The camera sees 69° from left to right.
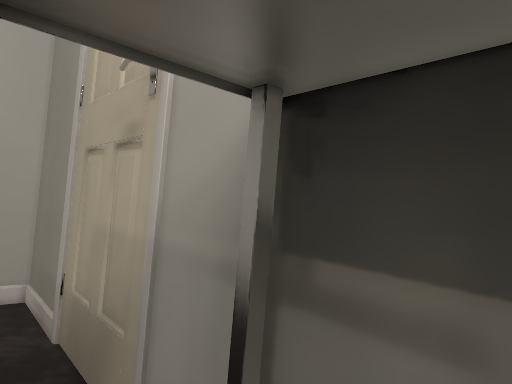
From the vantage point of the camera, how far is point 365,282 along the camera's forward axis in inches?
18.76

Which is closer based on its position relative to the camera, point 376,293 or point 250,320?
point 376,293

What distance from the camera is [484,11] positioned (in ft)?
1.053

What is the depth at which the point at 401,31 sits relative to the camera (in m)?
0.367

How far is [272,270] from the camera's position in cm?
60.9

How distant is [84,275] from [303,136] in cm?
113.4

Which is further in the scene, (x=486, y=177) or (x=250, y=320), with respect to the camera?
(x=250, y=320)

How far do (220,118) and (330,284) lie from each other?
1.354 feet

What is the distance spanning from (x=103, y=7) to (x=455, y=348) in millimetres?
500

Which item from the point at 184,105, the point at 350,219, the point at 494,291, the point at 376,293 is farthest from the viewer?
the point at 184,105

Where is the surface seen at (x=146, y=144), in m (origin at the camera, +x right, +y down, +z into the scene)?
(-0.306, -0.133, 1.042)

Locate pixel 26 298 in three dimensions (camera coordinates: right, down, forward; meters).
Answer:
(-1.268, 0.588, 2.055)

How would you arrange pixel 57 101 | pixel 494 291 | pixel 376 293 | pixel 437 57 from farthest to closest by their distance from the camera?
pixel 57 101, pixel 376 293, pixel 437 57, pixel 494 291

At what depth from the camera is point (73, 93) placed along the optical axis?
5.618 feet

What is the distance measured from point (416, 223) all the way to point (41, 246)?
2015 millimetres

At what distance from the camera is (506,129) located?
371 millimetres

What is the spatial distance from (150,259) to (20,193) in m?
1.550

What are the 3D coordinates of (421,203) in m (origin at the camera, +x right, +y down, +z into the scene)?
(0.191, 0.013, 0.430)

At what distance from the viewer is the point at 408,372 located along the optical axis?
16.71 inches

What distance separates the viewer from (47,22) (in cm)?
40.4

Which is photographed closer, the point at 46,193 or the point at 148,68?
the point at 148,68

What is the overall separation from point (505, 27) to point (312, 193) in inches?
11.86

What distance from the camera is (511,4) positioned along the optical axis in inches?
12.11
